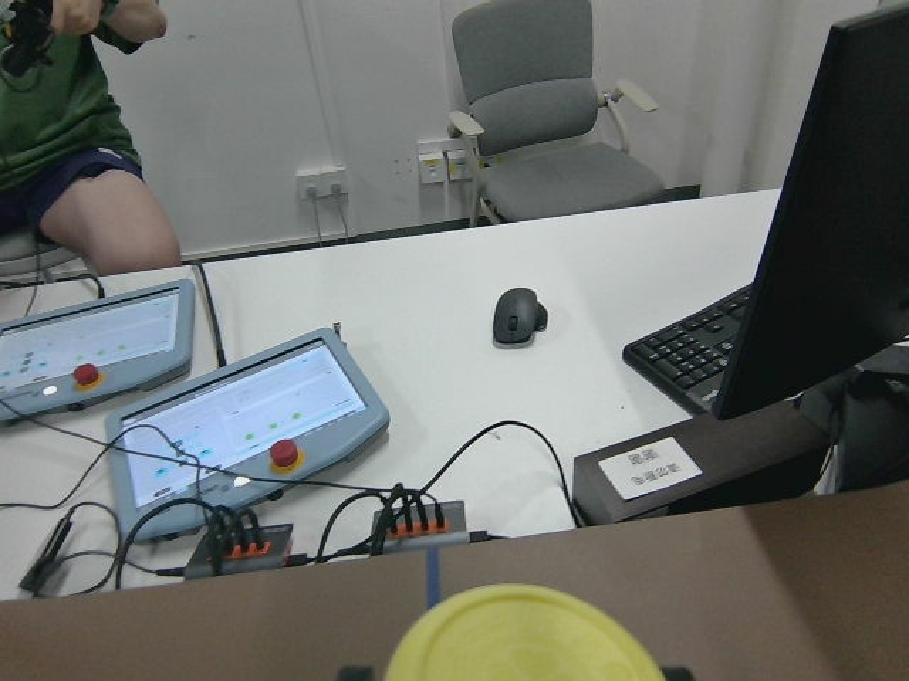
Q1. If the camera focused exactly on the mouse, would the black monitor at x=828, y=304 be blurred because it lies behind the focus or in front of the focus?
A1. in front of the focus

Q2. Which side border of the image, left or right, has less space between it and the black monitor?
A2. right

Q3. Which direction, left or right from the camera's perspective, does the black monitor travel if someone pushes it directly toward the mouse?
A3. left

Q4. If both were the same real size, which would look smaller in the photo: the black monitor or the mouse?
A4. the mouse

